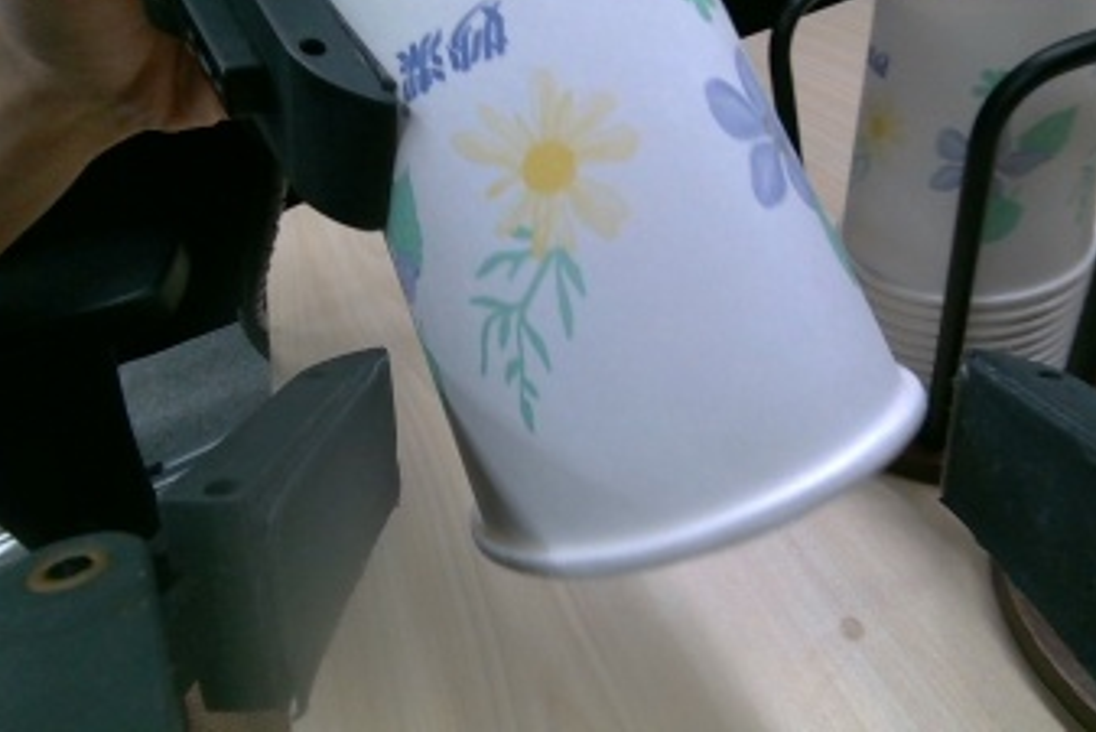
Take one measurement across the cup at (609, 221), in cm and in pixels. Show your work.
Actual size ≈ 5.7 cm
Edge pixels: (404, 282), (797, 166)
Size in the image = √((797 - 404)² + (282 - 166)²) = 410 px
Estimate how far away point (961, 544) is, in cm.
19.8
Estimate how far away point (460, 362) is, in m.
0.097
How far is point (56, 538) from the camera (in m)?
0.370
